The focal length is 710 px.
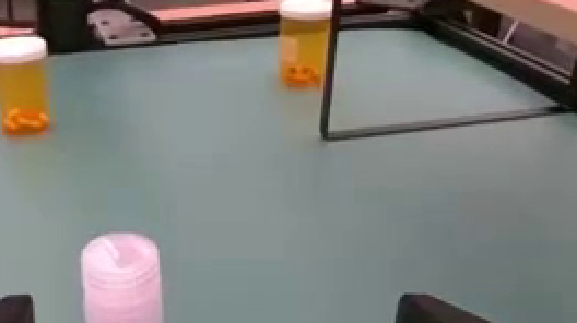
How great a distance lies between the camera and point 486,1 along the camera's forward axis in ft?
1.136

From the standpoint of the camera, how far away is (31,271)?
35.9 cm

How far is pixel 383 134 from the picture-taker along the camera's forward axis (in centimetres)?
54.3

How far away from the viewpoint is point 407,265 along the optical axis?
1.285ft

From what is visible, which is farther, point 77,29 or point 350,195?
point 77,29

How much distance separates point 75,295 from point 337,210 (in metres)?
0.170

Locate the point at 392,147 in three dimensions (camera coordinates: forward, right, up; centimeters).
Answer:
(52.4, 7.0, 0.9)

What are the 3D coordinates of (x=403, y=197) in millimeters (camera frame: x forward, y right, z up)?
(459, 68, -23)

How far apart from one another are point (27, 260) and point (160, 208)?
0.091m

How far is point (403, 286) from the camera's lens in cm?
37.5

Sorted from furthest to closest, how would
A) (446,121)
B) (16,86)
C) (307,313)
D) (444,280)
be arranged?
(446,121), (16,86), (444,280), (307,313)

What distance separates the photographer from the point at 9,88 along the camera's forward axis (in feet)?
1.619

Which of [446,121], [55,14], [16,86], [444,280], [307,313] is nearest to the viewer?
[307,313]

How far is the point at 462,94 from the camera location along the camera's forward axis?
617 millimetres

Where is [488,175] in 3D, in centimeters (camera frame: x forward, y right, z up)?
(49.3, 12.6, -1.0)

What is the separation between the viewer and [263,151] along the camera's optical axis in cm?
50.8

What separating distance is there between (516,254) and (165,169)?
219mm

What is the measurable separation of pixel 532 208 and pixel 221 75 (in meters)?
0.291

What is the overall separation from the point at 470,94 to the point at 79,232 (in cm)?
35.7

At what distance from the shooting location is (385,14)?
0.777 metres

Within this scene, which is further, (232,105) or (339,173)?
(232,105)

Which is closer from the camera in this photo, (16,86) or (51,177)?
(51,177)

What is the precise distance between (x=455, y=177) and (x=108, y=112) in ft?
0.858
